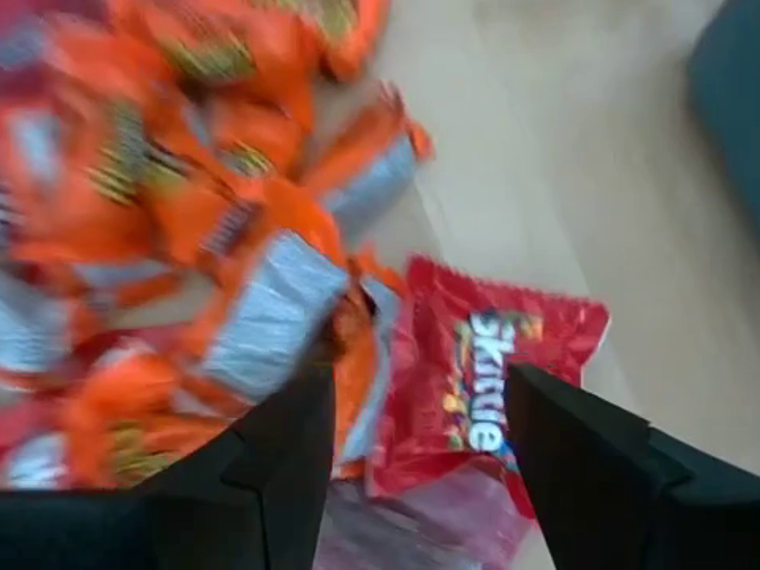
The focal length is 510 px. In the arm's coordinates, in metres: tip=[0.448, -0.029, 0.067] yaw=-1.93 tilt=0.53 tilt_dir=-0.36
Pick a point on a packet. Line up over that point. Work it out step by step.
Packet: at (361, 173)
Going straight down, the gripper lands at: (406, 376)
Gap right in the image ≈ -0.015 m
Gap up in the image ≈ 0.066 m
Image right, in the arm's axes = (cos(yaw), sin(yaw)) = (cos(-1.93), sin(-1.93)) = (-0.352, -0.936)
Image up, in the arm's axes = (-sin(yaw), cos(yaw)) = (0.936, -0.352)
Move = gap right · image right + gap up · image up = -0.015 · (-0.352, -0.936) + 0.066 · (0.936, -0.352) = (0.067, -0.009) m
Target = tip + move = (0.448, -0.029) + (0.067, -0.009) = (0.515, -0.038) m
Distance to move = √(0.067² + (-0.009)²) = 0.068 m
Lined up to begin with (within 0.02 m)? 0.068 ≥ 0.02, so no
